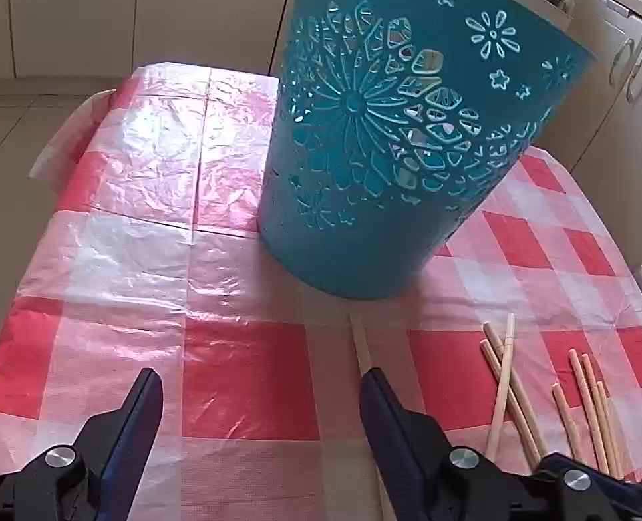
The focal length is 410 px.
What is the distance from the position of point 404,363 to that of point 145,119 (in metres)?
0.231

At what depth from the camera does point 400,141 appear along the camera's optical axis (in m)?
0.138

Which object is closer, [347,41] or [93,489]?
[93,489]

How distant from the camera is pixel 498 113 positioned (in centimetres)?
12.4

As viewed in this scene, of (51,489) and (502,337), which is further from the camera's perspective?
(502,337)

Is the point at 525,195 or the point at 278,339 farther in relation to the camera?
the point at 525,195

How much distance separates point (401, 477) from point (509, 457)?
0.129 metres

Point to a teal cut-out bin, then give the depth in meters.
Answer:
[402, 139], 0.137 meters

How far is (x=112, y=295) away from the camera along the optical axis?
0.165m

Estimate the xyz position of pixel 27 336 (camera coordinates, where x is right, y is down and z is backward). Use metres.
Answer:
(-0.120, 0.031, -0.136)

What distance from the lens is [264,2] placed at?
33.95 inches

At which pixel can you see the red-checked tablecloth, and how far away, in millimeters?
(233, 360), 167 millimeters

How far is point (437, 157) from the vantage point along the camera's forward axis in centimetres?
14.0

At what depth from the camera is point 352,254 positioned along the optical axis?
0.610 ft

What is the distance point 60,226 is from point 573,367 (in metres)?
0.318

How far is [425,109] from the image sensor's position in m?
0.127

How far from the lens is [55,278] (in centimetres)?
15.9

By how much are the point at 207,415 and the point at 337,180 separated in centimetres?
10.5

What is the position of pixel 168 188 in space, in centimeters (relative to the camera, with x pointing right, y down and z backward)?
(-8.6, -4.2, -22.1)
